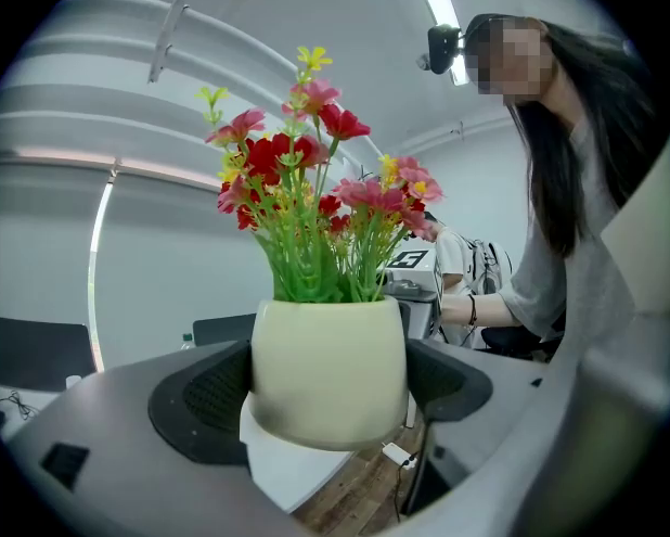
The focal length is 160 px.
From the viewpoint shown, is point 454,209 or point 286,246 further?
point 454,209

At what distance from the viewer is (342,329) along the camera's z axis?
2.48 inches

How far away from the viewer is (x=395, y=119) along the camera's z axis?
4.495 feet

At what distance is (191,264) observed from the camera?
0.683 m

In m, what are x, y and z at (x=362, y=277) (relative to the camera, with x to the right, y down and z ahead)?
(0.014, 0.004, 0.080)

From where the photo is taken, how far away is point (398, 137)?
1632 mm

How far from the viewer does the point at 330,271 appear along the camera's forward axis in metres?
0.075

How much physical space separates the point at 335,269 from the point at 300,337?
0.034m

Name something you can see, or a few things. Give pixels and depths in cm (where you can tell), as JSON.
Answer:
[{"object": "pot", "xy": [329, 368], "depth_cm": 6.0}, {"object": "flowers", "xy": [310, 171]}]

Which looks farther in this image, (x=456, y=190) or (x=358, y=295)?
(x=456, y=190)

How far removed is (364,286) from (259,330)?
5.5cm

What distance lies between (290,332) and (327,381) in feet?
0.083

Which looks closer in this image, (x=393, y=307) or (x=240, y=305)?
(x=393, y=307)

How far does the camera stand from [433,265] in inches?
7.25

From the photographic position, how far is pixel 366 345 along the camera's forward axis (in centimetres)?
6.3

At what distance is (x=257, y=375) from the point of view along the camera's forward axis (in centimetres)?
6.7

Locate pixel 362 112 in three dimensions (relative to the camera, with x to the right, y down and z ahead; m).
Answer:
(0.279, -1.545, 1.227)

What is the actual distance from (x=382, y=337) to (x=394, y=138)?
2.382 metres
